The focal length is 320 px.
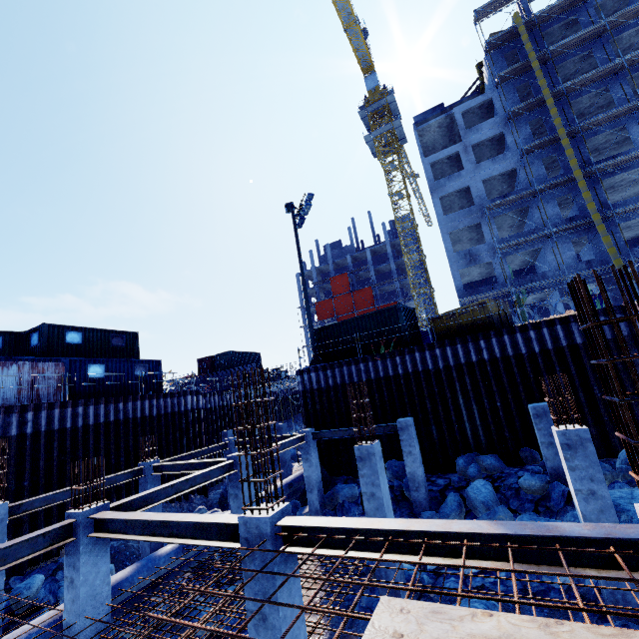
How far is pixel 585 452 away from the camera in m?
7.01

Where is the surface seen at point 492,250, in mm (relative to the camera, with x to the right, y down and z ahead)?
(16011, -6414, 29531)

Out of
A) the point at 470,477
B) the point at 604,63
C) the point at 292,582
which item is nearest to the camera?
the point at 292,582

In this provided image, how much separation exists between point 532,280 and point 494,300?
15.5 m

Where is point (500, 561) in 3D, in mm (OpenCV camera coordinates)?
(2059, 2752, 3631)

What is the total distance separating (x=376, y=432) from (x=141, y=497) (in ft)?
31.0

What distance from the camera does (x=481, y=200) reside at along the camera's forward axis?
100 feet

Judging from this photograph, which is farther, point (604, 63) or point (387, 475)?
point (604, 63)

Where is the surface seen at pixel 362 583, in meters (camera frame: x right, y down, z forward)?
(0.44, 2.67, 3.23)

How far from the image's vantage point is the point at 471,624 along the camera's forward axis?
2.29 metres

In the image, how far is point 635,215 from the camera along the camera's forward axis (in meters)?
25.2

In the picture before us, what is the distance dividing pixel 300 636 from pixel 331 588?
7212 millimetres

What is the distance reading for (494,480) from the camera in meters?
12.9

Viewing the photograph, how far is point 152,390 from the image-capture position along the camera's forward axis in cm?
2203

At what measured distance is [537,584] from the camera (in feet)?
26.9

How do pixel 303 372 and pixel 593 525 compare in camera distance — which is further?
pixel 303 372

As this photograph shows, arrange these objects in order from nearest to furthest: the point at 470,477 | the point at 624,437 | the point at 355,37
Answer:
the point at 624,437, the point at 470,477, the point at 355,37

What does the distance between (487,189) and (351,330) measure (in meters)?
25.3

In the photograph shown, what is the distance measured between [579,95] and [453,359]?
29.8 m

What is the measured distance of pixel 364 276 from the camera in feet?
209

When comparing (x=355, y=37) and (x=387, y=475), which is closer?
(x=387, y=475)

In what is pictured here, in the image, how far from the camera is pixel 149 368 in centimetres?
2223

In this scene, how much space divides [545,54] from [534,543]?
40.2m
